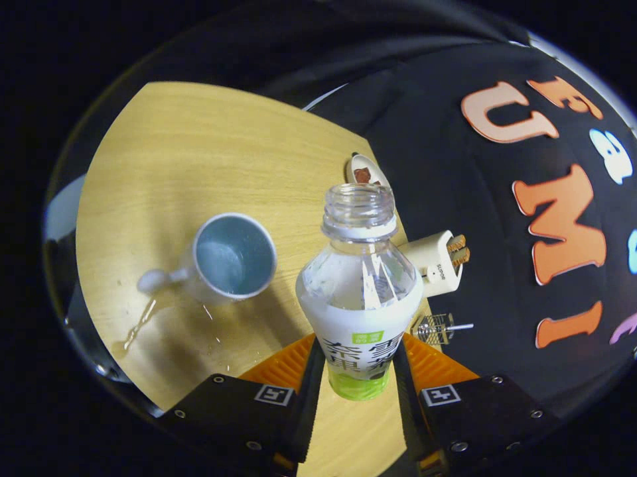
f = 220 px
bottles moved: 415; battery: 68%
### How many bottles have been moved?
415 bottles have been moved.

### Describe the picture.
A gripper holds a plastic bottle over a wooden table with a mug and a small white toaster, beside a black surface with colourful letters.

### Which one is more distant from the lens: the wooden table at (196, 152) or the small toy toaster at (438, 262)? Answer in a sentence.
Measured from the camera, the farther of the wooden table at (196, 152) and the small toy toaster at (438, 262) is the small toy toaster.

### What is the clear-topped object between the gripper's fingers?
A plastic bottle

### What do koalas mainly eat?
Eucalyptus leaves

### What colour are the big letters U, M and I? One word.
Orange

